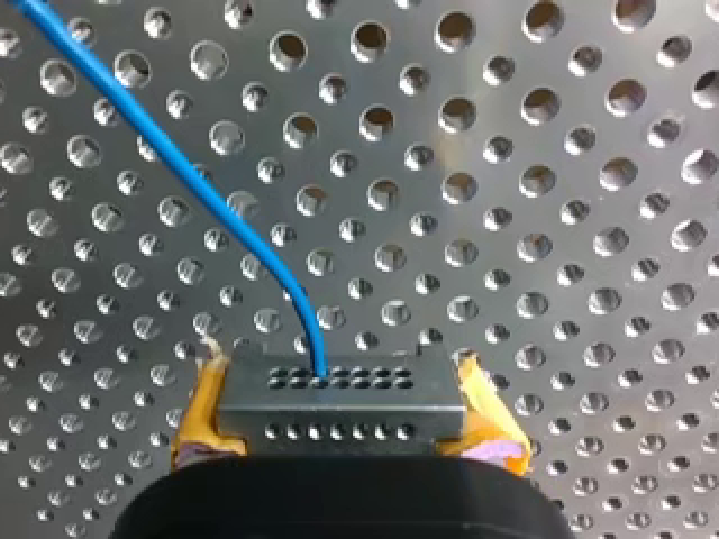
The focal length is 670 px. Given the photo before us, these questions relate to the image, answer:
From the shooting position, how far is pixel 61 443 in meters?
0.249

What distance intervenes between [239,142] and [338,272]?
4.8cm

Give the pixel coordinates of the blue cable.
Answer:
(185, 169)

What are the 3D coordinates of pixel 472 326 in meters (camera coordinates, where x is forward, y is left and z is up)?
(0.209, -0.035, -0.018)

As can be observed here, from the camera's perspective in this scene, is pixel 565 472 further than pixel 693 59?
Yes

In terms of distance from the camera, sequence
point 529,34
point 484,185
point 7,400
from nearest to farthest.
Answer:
point 529,34
point 484,185
point 7,400

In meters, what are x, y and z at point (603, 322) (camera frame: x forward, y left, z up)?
(0.206, -0.072, -0.016)

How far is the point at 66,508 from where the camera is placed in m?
0.266

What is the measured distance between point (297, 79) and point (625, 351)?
12.7 cm

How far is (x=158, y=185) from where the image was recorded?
7.37 inches

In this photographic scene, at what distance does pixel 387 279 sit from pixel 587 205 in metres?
0.058

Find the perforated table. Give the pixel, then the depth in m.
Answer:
(632, 225), 0.188 m

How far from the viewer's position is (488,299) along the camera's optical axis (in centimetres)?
20.3

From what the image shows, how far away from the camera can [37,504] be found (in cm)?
26.6

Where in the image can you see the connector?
(342, 407)

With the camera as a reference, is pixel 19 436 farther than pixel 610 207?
Yes

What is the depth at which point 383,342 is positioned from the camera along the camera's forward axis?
0.213m

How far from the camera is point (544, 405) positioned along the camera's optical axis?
22.4cm

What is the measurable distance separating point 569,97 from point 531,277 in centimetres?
5.2

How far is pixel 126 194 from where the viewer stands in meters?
0.189
